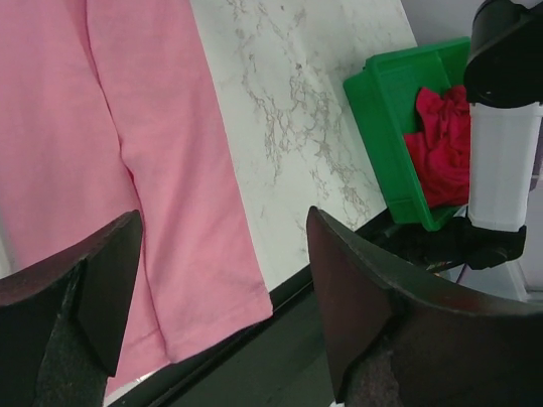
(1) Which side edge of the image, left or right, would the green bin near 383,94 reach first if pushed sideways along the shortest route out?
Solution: Right.
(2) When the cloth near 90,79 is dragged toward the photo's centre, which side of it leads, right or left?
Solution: Right.
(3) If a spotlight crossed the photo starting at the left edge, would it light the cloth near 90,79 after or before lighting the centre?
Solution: Before.
